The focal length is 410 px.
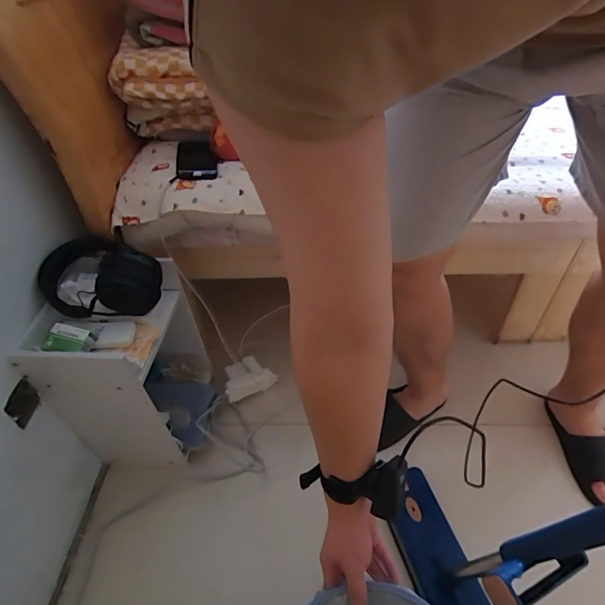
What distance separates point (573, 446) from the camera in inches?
36.03

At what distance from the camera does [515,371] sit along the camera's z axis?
1.13 meters

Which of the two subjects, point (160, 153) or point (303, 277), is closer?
point (303, 277)

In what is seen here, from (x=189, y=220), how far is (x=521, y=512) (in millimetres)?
985

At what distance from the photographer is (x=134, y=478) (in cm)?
88.9

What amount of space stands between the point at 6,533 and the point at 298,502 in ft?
1.78

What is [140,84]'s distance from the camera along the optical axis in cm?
85.9

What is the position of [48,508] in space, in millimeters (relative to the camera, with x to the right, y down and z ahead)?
(-495, 402, 791)

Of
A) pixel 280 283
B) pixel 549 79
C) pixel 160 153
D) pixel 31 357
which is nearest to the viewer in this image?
pixel 549 79

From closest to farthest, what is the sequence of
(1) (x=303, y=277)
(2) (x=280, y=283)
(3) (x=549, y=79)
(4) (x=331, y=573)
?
(1) (x=303, y=277) < (3) (x=549, y=79) < (4) (x=331, y=573) < (2) (x=280, y=283)

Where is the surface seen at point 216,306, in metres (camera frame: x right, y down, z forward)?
(-0.214, 0.011, 1.022)

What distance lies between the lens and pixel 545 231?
2.826 ft

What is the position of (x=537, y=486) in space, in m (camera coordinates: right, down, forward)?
(0.550, 0.432, 0.933)

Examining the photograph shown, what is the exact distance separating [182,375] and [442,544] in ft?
2.24

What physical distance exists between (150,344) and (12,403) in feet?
0.75

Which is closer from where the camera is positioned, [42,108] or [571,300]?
[42,108]

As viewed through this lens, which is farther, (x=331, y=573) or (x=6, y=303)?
(x=6, y=303)

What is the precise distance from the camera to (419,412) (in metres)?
0.91

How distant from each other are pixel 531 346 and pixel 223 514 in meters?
0.92

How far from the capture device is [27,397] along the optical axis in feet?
2.31

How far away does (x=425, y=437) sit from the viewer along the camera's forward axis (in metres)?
1.07

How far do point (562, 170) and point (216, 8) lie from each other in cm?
90.0

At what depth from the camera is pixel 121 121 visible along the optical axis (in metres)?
0.92
